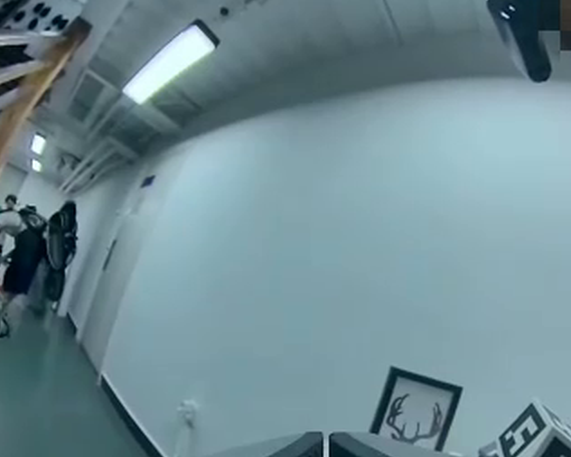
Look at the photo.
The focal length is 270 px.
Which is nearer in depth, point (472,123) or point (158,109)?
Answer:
Point (472,123), I think.
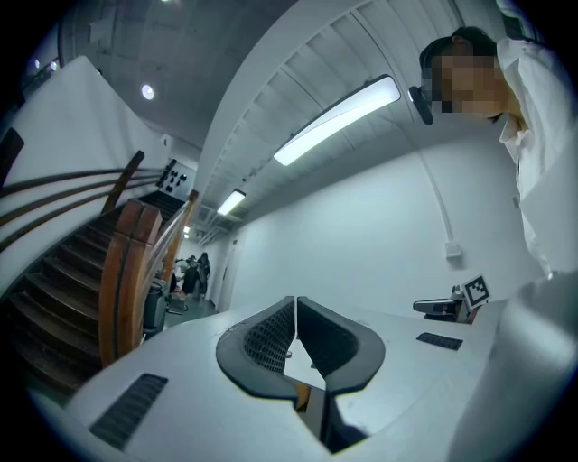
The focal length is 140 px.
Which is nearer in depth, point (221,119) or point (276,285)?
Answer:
Point (221,119), I think.
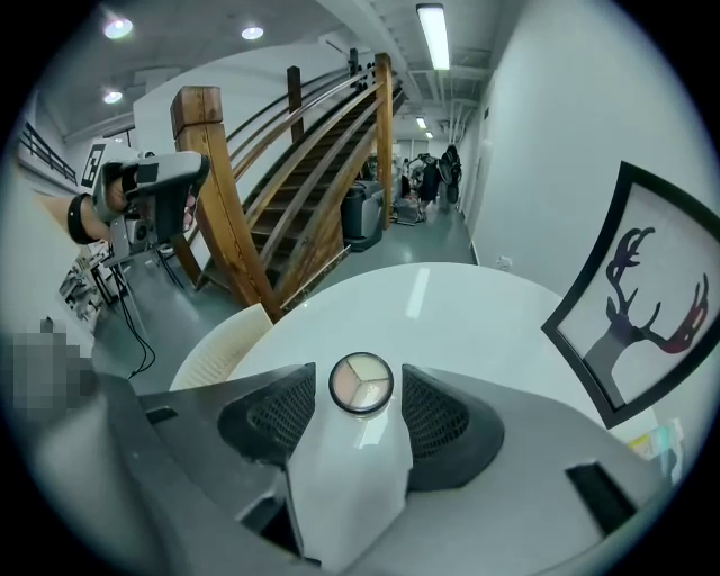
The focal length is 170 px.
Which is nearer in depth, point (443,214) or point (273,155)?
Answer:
Point (273,155), I think.
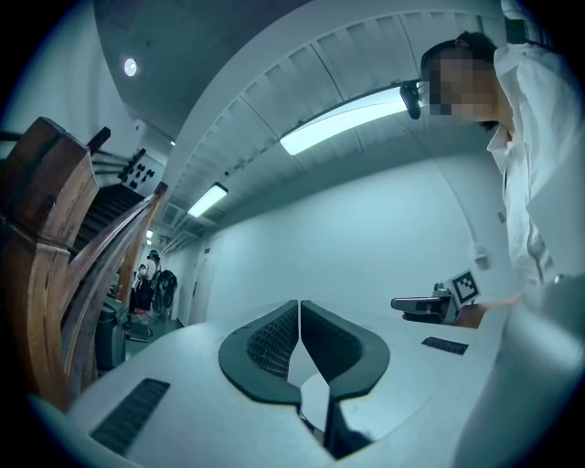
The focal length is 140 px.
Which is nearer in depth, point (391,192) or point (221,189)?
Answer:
Point (391,192), I think.
